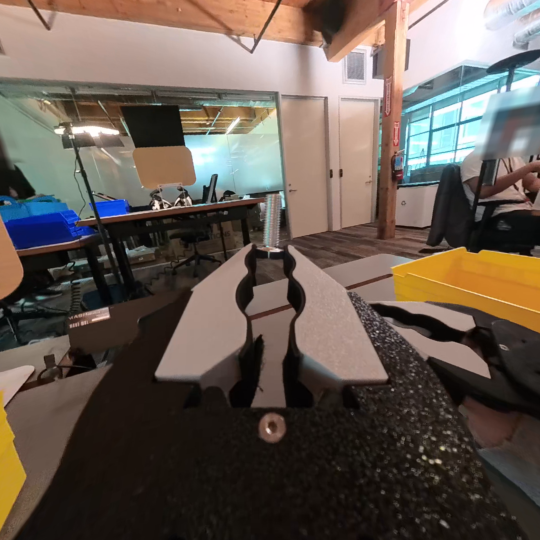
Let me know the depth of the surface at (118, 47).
9.1 feet
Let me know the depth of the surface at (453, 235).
5.9 feet
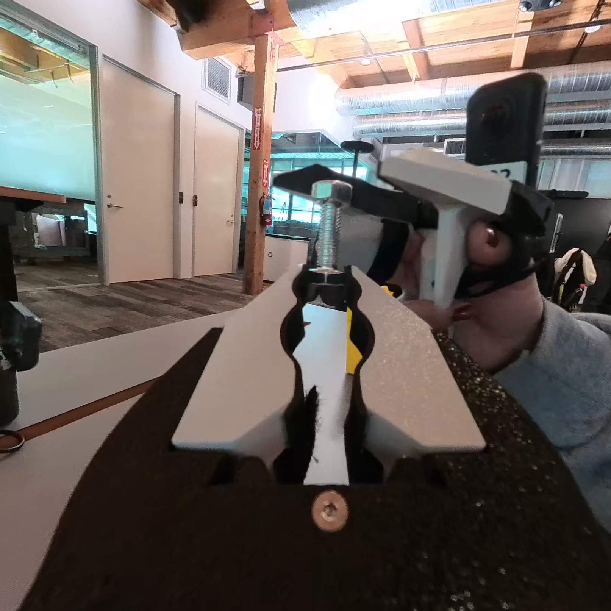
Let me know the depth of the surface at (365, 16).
7.8 feet
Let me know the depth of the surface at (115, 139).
11.6 feet
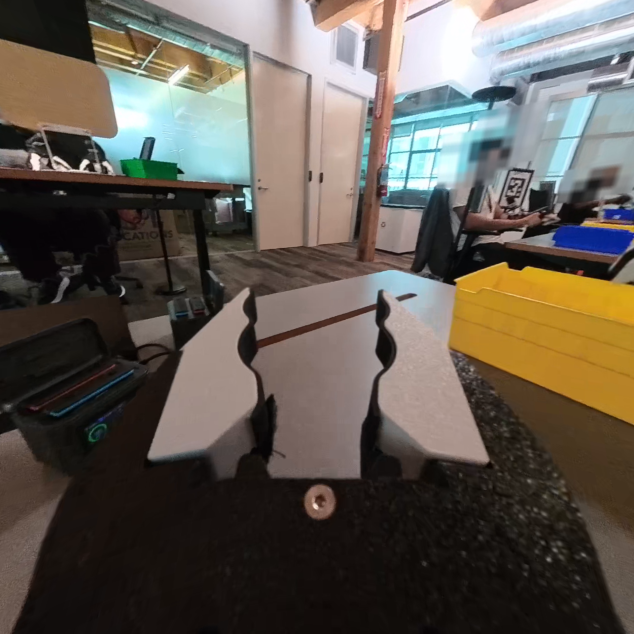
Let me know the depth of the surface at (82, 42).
3.0 feet
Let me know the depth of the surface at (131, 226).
9.6 feet
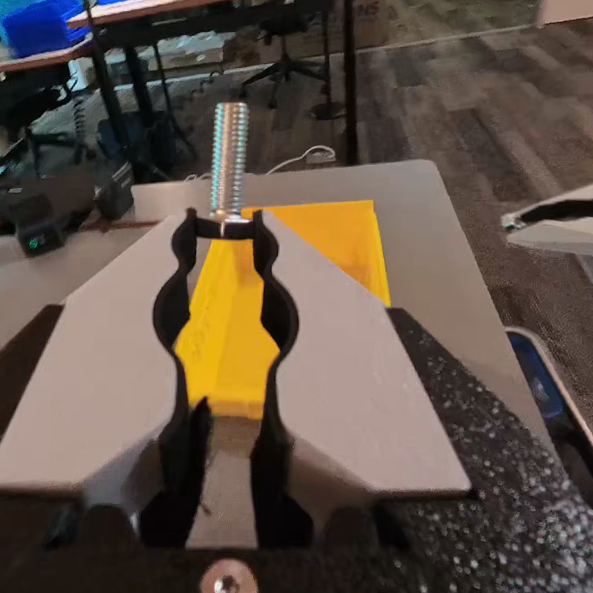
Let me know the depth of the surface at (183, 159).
8.7 feet
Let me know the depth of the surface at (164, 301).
0.3 feet
